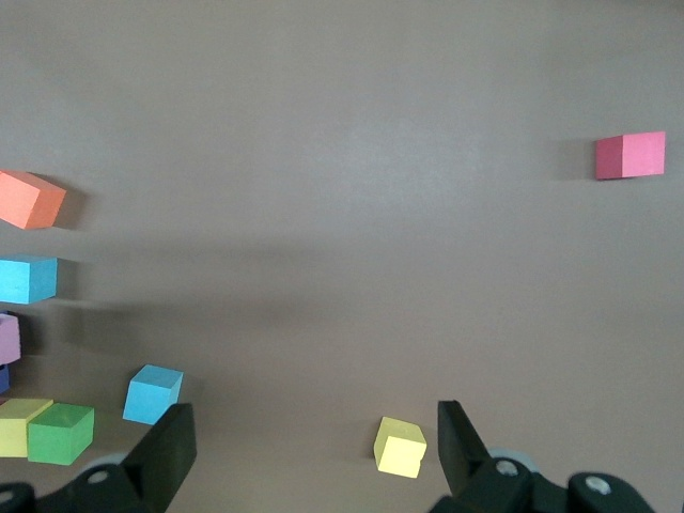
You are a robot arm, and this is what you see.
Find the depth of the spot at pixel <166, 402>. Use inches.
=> 23.5 inches
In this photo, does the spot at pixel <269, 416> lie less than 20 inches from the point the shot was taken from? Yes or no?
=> No
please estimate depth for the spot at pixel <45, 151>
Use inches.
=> 23.5 inches
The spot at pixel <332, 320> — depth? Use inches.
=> 25.6 inches
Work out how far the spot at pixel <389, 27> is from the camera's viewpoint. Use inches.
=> 23.5 inches
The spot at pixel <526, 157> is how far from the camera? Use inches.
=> 24.8 inches
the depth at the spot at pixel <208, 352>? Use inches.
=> 25.6 inches
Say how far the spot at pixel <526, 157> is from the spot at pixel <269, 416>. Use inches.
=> 22.6 inches
